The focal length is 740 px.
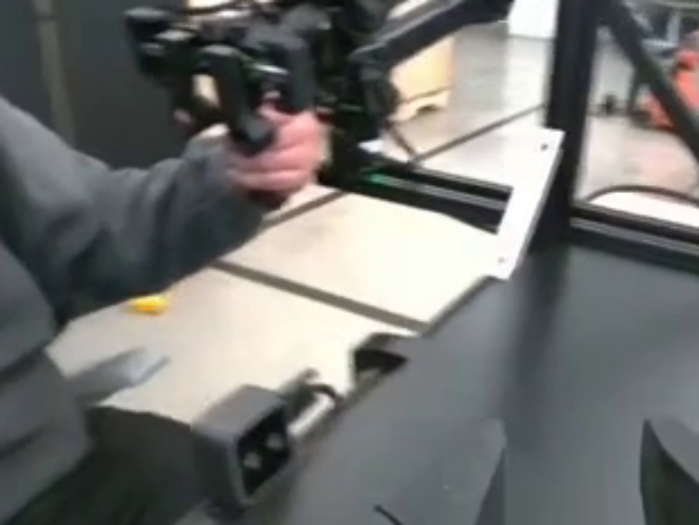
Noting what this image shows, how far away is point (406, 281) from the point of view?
257.5 cm

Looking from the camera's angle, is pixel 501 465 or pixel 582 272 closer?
pixel 501 465

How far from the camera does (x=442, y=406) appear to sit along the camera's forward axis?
1.491 ft

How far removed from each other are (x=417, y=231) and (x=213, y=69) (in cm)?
240.7

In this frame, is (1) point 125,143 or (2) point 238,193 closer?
(2) point 238,193

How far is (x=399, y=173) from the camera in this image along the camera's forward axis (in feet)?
2.67

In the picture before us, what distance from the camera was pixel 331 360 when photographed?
2.11m

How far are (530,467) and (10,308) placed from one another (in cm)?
46.8

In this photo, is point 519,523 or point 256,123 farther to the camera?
point 256,123

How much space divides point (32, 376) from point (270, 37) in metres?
0.37

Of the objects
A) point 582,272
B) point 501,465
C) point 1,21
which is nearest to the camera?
point 501,465

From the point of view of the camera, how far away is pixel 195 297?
2.52 meters

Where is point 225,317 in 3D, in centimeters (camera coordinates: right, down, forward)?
(-36.7, 17.6, 236.9)

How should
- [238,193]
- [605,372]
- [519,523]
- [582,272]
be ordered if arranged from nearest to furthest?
[519,523] < [605,372] < [582,272] < [238,193]

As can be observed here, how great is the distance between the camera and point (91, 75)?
237.2cm

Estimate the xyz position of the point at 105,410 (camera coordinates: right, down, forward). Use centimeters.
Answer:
(-26.2, 16.6, 86.4)

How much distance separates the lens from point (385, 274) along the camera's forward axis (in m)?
2.64

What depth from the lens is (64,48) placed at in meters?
2.25

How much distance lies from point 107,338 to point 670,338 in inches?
78.43

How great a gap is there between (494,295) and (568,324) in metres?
0.07

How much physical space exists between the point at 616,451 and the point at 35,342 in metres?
0.52

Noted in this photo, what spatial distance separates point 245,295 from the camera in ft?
8.27

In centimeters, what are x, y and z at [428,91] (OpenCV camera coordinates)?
(42.9, -89.0, 389.6)
